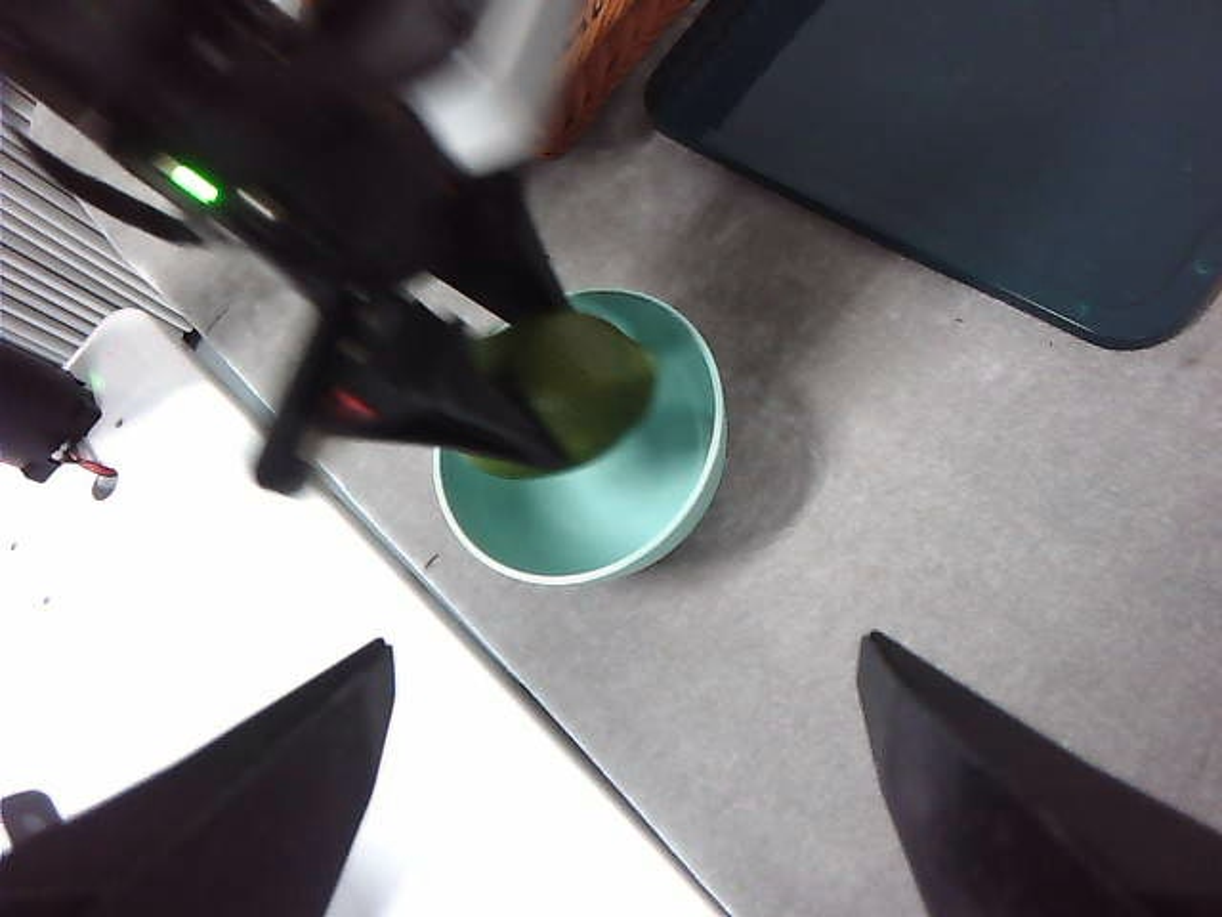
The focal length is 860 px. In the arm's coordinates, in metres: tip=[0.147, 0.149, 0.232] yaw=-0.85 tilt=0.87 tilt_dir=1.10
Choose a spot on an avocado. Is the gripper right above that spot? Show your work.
Avocado: pixel (568, 383)
Going straight down, the gripper lands at: (861, 770)
Error right in the image ~ -0.062 m
Error up in the image ~ 0.108 m
Image right, in the arm's axes = (cos(yaw), sin(yaw)) = (cos(-0.85), sin(-0.85)) = (0.660, -0.751)
Image up, in the arm's axes = (-sin(yaw), cos(yaw)) = (0.751, 0.660)
Move = error right * image right + error up * image up = -0.062 * (0.660, -0.751) + 0.108 * (0.751, 0.660) = (0.040, 0.118) m
New position = tip + move = (0.147, 0.149) + (0.040, 0.118) = (0.187, 0.267) m
Distance to move = sqrt(0.040**2 + 0.118**2) = 0.125 m
Lined up (within 0.02 m)? 0.125 >= 0.02, so no
